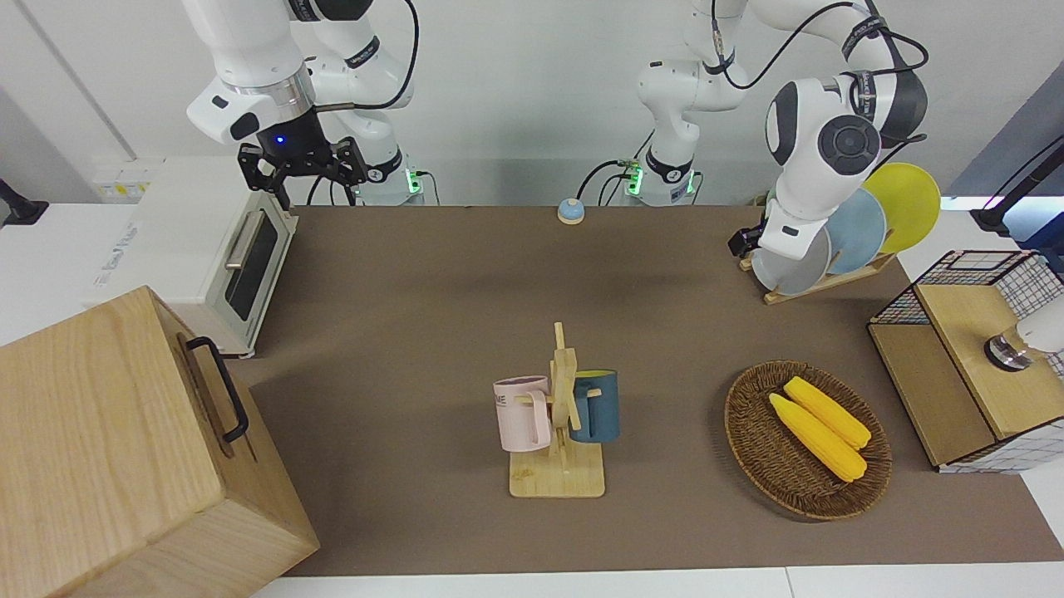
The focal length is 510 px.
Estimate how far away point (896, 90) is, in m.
0.636
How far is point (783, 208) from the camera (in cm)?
72.3
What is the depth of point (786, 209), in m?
0.717
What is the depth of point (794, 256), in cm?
73.3
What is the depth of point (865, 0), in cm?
69.9
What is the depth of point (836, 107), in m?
0.622
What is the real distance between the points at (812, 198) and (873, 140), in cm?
9.3
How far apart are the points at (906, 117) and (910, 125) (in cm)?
1.5
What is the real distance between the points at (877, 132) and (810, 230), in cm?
16.0
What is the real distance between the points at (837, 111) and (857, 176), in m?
0.084
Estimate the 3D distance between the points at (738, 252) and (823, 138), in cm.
28.7
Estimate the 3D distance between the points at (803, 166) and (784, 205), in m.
0.087
